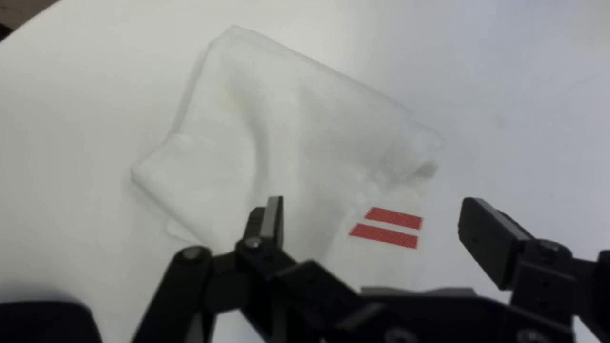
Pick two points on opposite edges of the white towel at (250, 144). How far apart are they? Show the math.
Real size ≈ 16.0 cm
Endpoints: (188, 105), (363, 214)
Apparent size = √((363 - 188)² + (214 - 105)²) = 206 px
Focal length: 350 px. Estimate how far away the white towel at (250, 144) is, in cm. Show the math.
Distance from the camera = focal length × real size / apparent size = 350 × 16.0 / 206 = 27.2 cm
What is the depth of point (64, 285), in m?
0.282
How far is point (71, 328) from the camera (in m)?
0.270
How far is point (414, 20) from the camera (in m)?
0.262
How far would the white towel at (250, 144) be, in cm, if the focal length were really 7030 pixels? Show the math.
Distance from the camera = focal length × real size / apparent size = 7030 × 16.0 / 206 = 546.0 cm
